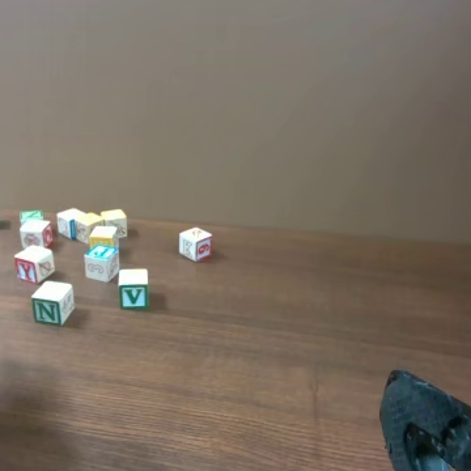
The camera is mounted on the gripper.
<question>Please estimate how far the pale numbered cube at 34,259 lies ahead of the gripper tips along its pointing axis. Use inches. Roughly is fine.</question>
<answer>Approx. 14 in.</answer>
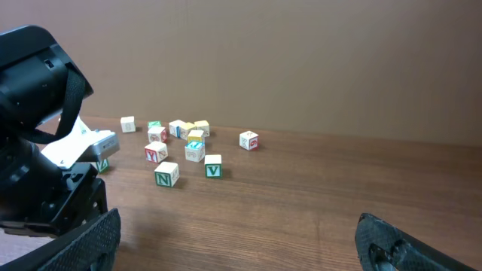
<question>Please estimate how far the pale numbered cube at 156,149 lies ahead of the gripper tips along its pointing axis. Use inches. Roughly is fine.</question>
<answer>Approx. 14 in.</answer>
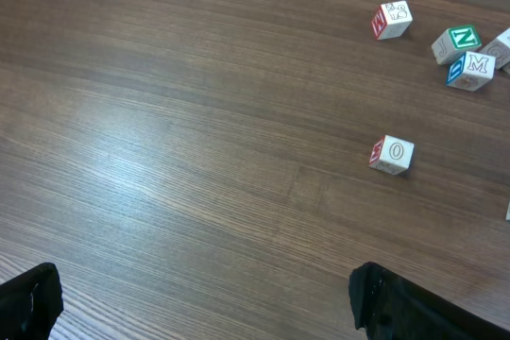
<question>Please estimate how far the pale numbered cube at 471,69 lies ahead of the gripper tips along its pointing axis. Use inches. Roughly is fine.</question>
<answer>Approx. 12 in.</answer>
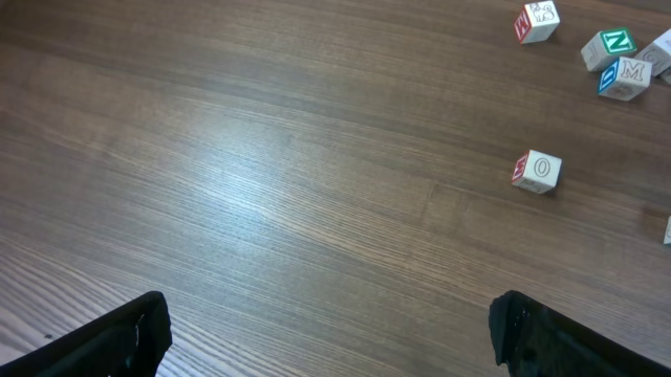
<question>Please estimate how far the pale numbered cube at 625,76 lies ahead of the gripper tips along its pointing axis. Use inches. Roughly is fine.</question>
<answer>Approx. 11 in.</answer>
